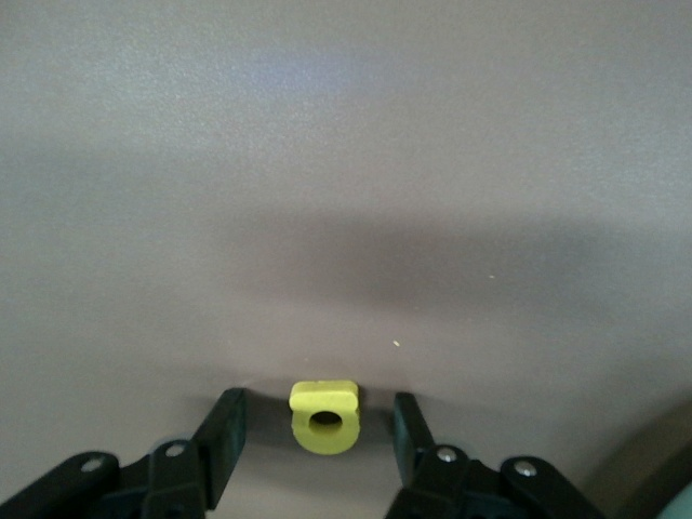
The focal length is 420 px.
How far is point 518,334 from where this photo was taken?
146mm

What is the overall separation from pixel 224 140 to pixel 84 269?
0.224 feet

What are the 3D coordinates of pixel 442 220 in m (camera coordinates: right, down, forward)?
(0.031, -0.014, 0.139)

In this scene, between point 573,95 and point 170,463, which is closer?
point 170,463

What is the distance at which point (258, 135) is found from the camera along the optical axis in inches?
5.33

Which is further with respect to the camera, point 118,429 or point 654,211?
point 118,429

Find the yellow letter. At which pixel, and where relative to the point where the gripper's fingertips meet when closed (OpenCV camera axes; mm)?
(323, 415), offset (2, -3, -10)

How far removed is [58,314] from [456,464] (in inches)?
5.65

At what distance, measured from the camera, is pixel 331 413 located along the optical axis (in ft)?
0.50

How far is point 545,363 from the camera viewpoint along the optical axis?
148 millimetres

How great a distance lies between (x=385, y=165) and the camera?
136 mm

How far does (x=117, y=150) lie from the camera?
13.8 cm

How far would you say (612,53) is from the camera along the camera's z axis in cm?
12.7

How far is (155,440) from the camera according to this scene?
159 mm

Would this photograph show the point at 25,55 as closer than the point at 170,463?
No

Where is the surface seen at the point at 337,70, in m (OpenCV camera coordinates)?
(-0.003, -0.060, 0.131)

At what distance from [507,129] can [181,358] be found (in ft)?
0.45

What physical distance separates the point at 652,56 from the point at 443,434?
0.466 feet
